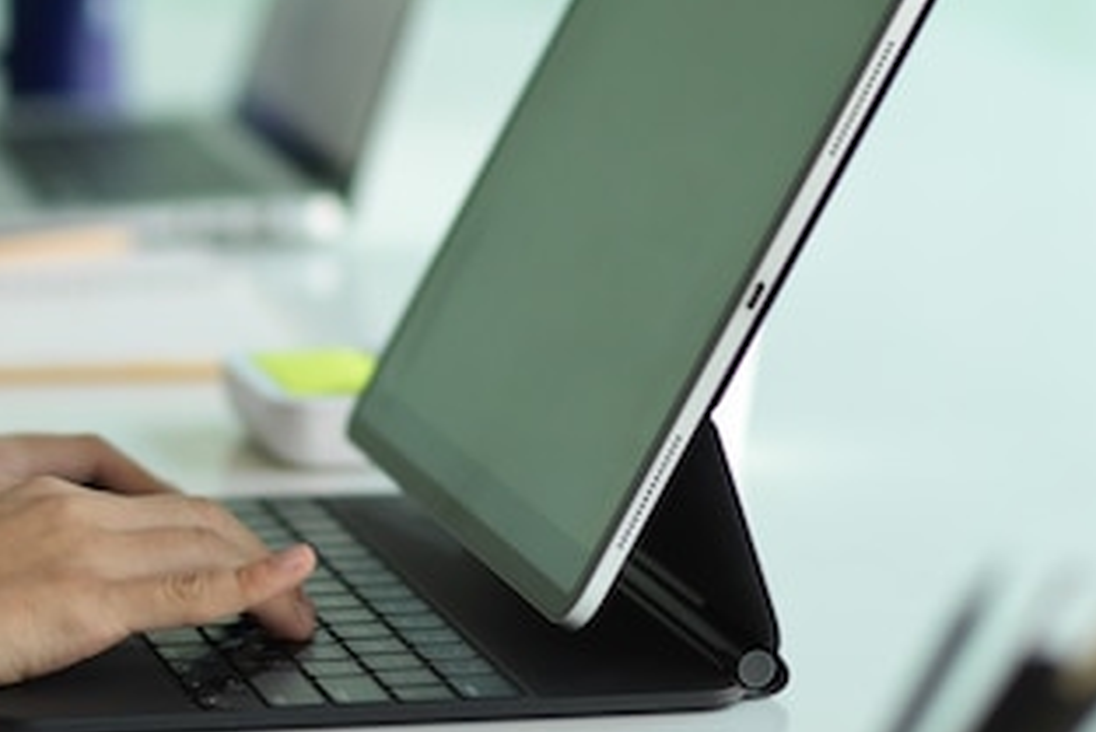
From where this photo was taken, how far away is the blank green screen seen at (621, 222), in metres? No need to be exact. approx. 1.4 m
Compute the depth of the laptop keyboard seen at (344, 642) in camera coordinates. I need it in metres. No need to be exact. approx. 1.3 m
